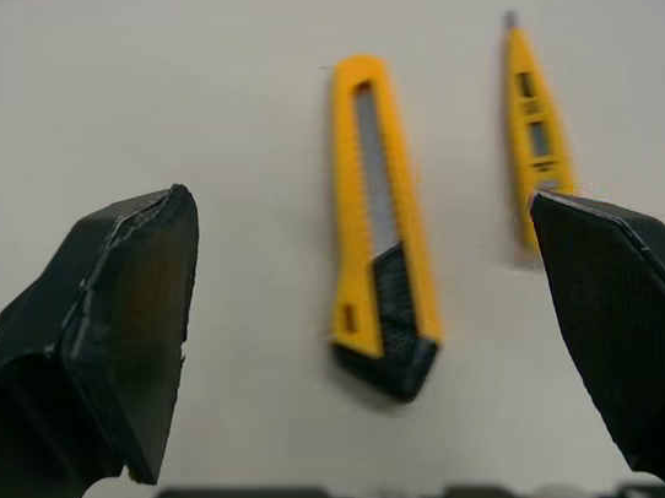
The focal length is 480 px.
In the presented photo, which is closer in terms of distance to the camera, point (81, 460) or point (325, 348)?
point (81, 460)

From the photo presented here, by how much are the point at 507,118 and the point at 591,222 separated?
0.151 metres

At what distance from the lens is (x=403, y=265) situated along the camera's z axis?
0.170 m

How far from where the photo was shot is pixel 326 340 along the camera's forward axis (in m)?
0.172

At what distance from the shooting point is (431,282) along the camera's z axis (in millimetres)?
167

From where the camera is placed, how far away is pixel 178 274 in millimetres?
85

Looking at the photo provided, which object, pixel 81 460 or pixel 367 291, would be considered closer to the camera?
pixel 81 460

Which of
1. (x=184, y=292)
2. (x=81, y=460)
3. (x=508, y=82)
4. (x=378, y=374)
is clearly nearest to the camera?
(x=81, y=460)

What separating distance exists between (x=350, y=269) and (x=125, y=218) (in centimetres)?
11.0

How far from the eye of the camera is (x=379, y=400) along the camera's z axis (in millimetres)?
160

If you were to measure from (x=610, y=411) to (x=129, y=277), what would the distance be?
7.3 cm

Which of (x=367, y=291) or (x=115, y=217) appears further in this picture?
(x=367, y=291)

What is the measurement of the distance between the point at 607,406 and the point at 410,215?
11.1 cm

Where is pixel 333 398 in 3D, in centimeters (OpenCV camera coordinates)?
(0.0, 5.0, 16.2)

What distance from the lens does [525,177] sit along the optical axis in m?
0.185

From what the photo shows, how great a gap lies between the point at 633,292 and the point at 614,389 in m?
0.016

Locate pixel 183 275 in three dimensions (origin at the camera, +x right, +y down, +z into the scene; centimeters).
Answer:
(-2.7, 0.5, 8.8)

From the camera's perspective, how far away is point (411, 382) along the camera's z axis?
5.89 inches

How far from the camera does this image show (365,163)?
0.628 ft

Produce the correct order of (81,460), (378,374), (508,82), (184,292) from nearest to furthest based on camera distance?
1. (81,460)
2. (184,292)
3. (378,374)
4. (508,82)

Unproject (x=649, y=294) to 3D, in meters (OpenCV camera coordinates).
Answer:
(0.042, 0.006, 0.063)

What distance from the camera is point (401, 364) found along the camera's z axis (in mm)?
152
